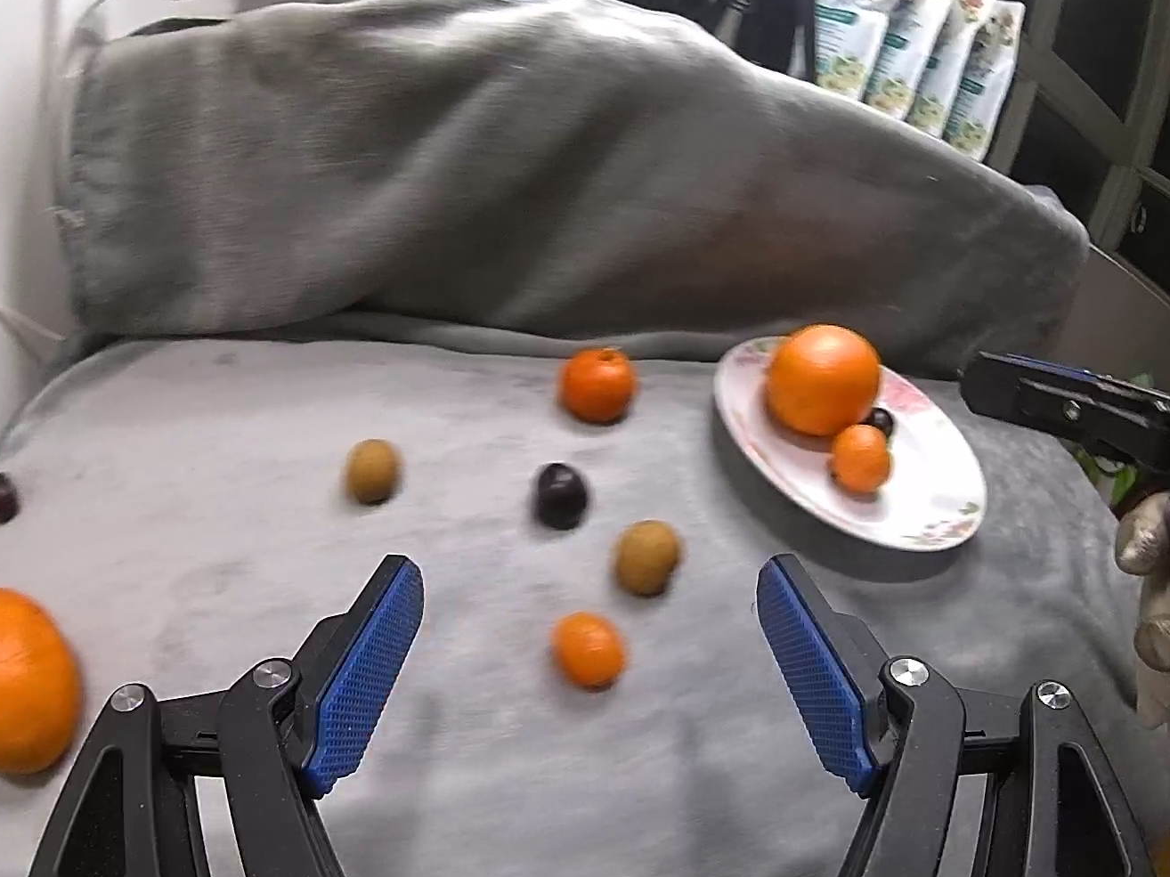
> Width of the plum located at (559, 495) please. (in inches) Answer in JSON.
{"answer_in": 1.0}
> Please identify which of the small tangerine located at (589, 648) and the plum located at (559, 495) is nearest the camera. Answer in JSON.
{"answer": "small tangerine"}
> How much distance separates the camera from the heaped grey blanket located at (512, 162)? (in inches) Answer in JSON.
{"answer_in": 10.2}
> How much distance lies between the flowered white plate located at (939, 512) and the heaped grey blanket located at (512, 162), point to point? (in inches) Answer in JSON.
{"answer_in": 11.8}
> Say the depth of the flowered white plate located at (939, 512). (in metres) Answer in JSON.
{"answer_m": 0.259}
